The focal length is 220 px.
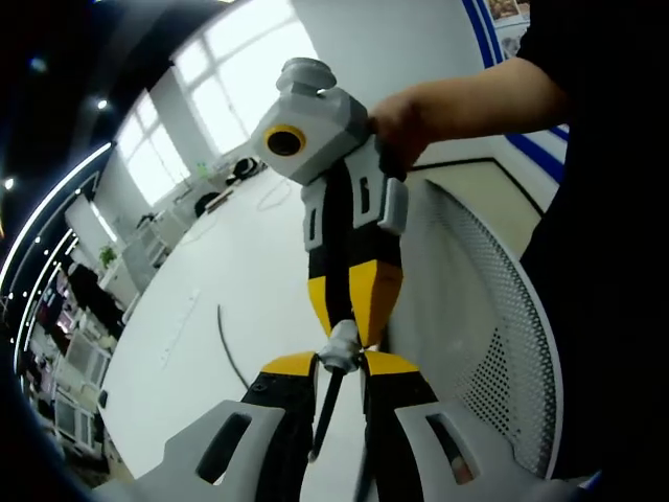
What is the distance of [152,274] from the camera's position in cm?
103.7

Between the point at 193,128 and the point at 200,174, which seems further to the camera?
the point at 200,174

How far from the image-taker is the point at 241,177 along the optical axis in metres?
1.417

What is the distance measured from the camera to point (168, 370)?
1.346 ft

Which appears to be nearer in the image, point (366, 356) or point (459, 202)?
point (366, 356)

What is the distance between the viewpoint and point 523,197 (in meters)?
1.387

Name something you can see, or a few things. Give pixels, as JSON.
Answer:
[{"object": "white cable gland", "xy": [341, 344]}]

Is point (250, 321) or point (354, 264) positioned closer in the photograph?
point (354, 264)

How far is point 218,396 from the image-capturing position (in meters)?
0.329

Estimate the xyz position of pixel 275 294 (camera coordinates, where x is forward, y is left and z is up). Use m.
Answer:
(0.492, 0.144, -0.097)

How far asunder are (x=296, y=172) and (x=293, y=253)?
17.23 inches

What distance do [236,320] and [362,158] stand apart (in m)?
0.479

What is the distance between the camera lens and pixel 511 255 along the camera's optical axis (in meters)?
0.115

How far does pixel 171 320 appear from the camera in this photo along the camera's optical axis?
562 mm

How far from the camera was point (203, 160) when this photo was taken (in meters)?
2.368

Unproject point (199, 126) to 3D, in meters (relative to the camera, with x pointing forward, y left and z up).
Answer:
(2.027, 1.723, 1.572)

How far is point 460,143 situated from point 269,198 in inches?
83.28

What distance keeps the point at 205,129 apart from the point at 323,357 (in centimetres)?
300.4
